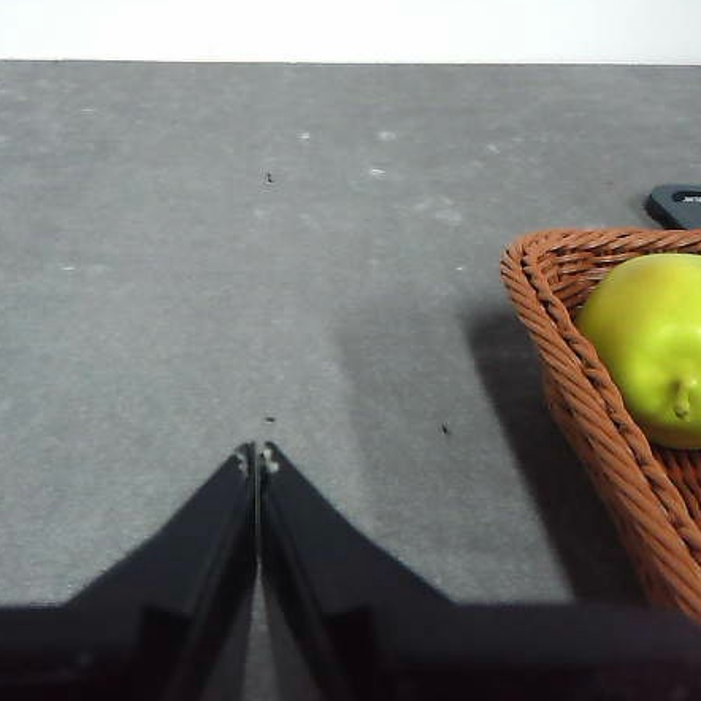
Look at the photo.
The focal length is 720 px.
Hit the basket seen at (x=578, y=400) sideways toward the farthest side edge of the frame. Which way is that, right or left?
Left
If we cropped this photo down to only its right half, would the yellow-green fruit seen at (x=678, y=343) still be in it?
Yes
Which side should I shove the basket seen at (x=578, y=400) from, left or right, so it slides out of the frame across the more distant side edge?
Right
